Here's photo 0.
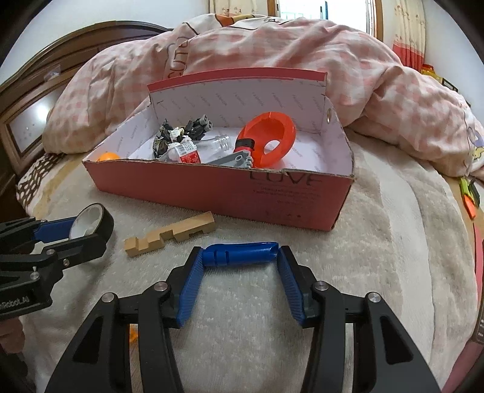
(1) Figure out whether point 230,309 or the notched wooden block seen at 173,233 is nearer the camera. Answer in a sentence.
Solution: In this photo, of the notched wooden block seen at 173,233 and point 230,309, the one closer to the camera is point 230,309.
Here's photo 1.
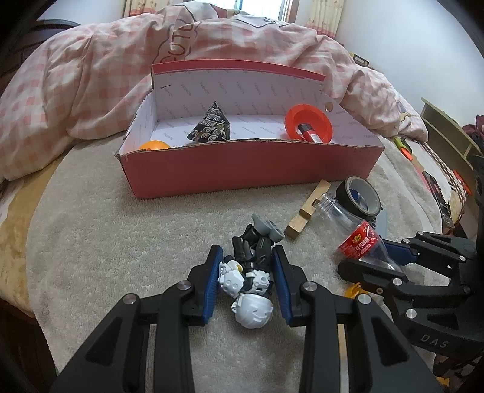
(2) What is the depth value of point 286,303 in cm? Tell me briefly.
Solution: Point 286,303 sits 7.2 cm from the camera.
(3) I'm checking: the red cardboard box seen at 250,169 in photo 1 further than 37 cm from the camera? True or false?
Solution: false
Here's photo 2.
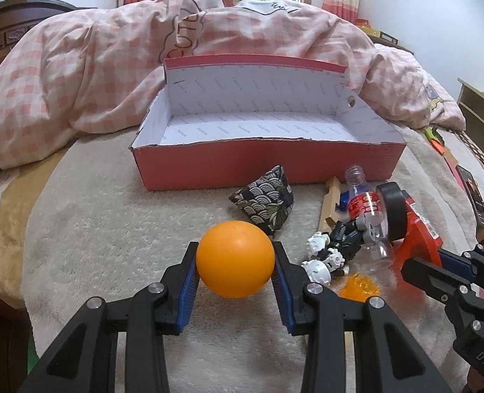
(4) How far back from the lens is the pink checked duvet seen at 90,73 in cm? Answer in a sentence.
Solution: The picture puts the pink checked duvet seen at 90,73 at a depth of 21.1 cm.
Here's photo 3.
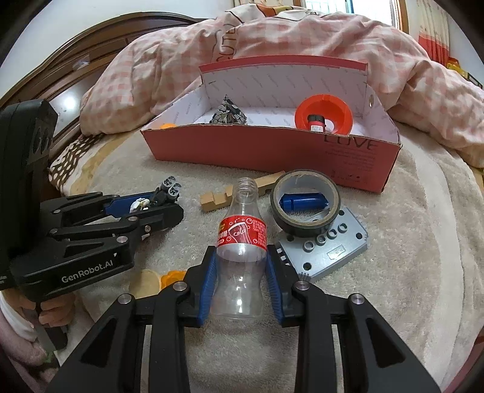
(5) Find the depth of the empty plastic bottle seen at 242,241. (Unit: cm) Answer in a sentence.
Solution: The empty plastic bottle seen at 242,241 appears at a camera distance of 9.9 cm.
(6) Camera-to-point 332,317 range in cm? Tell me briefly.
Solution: Point 332,317 lies at roughly 6.1 cm from the camera.
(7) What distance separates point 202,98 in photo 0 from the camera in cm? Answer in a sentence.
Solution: The distance between the lens and point 202,98 in photo 0 is 24.1 cm.
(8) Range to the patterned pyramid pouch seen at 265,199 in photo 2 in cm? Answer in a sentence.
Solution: The distance from the camera to the patterned pyramid pouch seen at 265,199 in photo 2 comes out to 15.1 cm.
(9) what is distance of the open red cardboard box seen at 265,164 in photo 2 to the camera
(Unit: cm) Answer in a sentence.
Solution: The camera depth at the open red cardboard box seen at 265,164 in photo 2 is 18.2 cm.
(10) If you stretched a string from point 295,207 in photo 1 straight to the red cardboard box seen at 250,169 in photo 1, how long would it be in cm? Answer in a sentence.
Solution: A straight line from point 295,207 in photo 1 to the red cardboard box seen at 250,169 in photo 1 would be 5.2 cm long.
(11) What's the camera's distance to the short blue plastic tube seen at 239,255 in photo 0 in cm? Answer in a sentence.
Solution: The distance from the camera to the short blue plastic tube seen at 239,255 in photo 0 comes out to 11.3 cm.
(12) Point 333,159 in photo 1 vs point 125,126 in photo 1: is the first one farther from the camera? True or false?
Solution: false
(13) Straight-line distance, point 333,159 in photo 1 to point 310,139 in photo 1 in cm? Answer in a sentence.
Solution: A straight line from point 333,159 in photo 1 to point 310,139 in photo 1 would be 5.5 cm long.
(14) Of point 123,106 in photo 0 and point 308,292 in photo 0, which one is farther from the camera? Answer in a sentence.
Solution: Out of point 308,292 in photo 0 and point 123,106 in photo 0, the one further from the camera is point 123,106 in photo 0.
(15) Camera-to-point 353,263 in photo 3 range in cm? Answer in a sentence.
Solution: Looking through the camera, point 353,263 in photo 3 is about 10.5 cm away.
